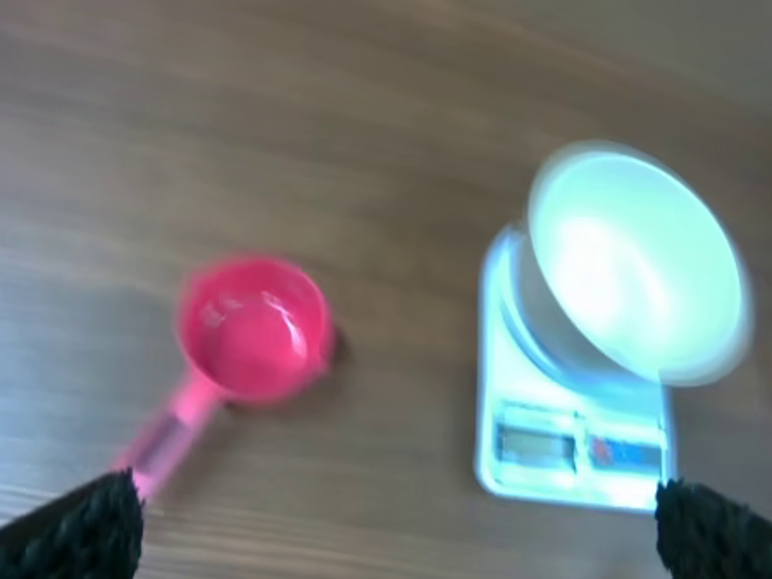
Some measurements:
[request] gripper has to go left to reach the round pink plastic scoop?
[reply] Yes
[request] how much do we shift the wrist sideways to center the fingers on the white scale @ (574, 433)
Use inches. Reply in plain English.
[reply] I'd say 4.5 inches to the right.
[request] Quick check: fingertips to the white scale, along the approach axis, how far (inches)? Reply in plain English.
[reply] Approximately 9.6 inches.
[request] Give me the range from the camera to the round pink plastic scoop. Use inches. Reply in plain English.
[reply] Depth: 14.5 inches.
